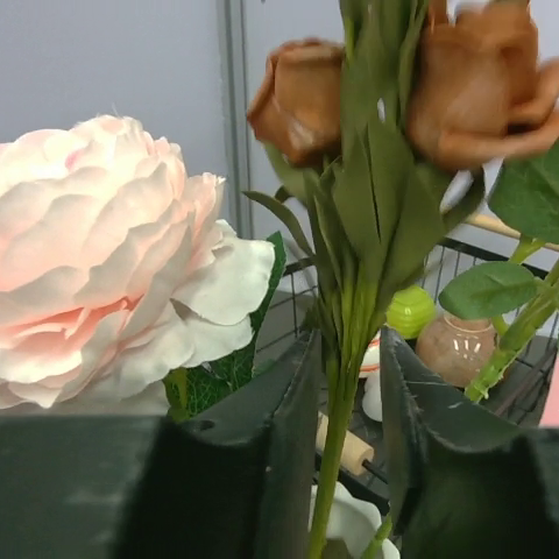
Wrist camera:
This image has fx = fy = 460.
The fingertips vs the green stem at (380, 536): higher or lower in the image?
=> Higher.
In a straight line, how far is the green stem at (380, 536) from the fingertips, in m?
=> 0.095 m.
